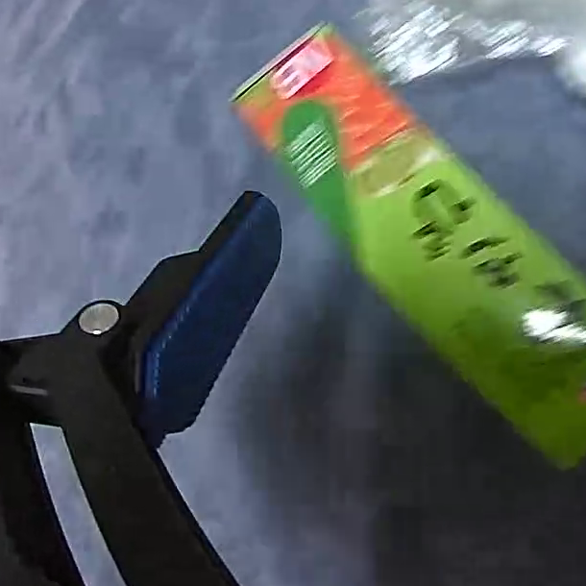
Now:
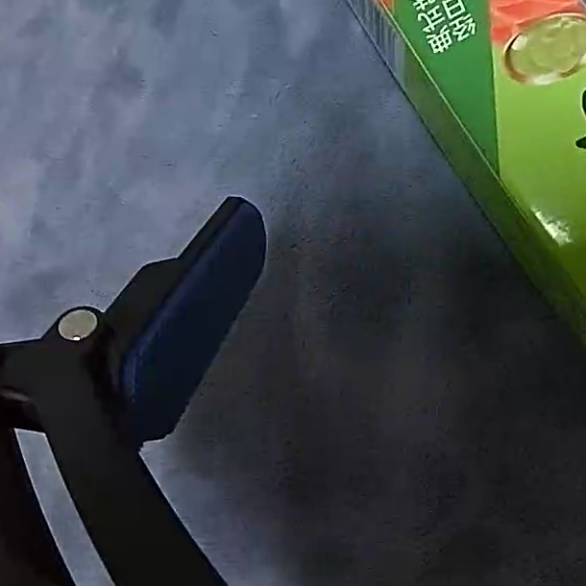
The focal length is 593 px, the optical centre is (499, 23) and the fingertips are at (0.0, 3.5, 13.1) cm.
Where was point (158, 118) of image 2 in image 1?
[141, 249]
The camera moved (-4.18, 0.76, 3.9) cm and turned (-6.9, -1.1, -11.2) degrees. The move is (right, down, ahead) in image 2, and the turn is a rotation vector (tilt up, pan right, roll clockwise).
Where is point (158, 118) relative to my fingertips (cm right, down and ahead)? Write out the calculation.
Same point in image 1: (141, 249)
Lens distortion: too large to triangulate
Depth by eye ≈ 14.8 cm
Right of the camera ≈ -9.8 cm
Down from the camera ≈ 2.7 cm
Offset = (right, down, depth) − fingertips = (-9.8, 2.7, 14.8) − (0.0, 3.5, 13.1) = (-9.8, -0.8, 1.7) cm
Would the fingertips close on that exact spot? no
